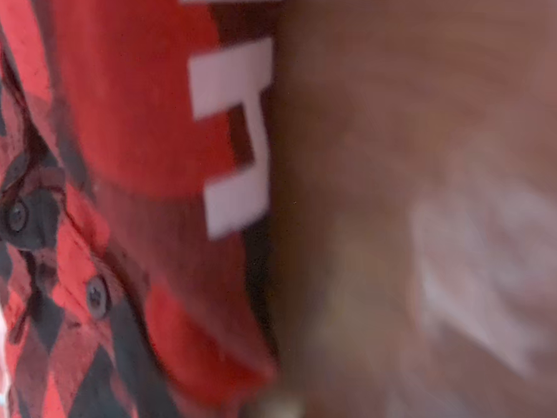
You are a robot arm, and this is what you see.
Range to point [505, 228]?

roughly 0.073 m

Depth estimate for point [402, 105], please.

roughly 0.083 m

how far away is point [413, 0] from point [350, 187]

roughly 0.032 m

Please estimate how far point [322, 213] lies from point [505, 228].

roughly 0.033 m

